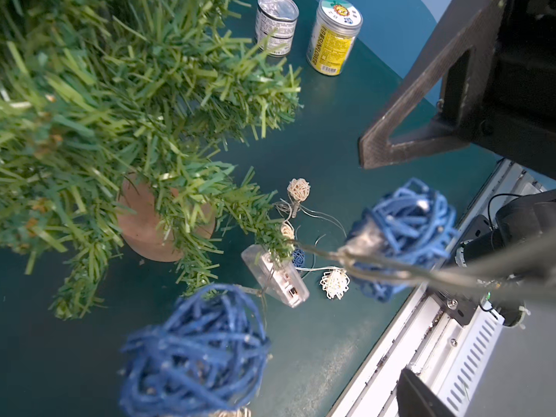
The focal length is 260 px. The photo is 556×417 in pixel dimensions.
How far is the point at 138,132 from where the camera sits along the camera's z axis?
10.7cm

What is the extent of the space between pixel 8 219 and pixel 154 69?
8.1cm

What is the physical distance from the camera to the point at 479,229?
0.41m

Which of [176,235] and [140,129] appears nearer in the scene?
[140,129]

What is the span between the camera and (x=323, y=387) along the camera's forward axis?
27.6 centimetres

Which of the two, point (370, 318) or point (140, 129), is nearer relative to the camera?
point (140, 129)

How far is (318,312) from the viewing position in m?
0.31

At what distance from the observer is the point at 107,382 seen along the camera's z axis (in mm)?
245

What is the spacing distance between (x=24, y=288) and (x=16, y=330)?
0.123 ft

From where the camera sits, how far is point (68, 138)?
0.337 ft

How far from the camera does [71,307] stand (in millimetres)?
147

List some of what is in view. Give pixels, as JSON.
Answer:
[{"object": "clear battery box", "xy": [276, 276]}, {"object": "string lights", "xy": [389, 266]}]

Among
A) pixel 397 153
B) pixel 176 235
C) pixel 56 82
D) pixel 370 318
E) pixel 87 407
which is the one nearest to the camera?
pixel 56 82

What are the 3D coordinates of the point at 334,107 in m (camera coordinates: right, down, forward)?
(0.107, -0.174, 0.485)

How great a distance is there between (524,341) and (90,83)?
1.774 feet

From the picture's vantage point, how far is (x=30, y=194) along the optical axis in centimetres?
11.3

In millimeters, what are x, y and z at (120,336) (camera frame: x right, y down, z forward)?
(-159, 122, 264)

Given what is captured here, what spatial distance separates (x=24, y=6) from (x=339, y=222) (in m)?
0.34
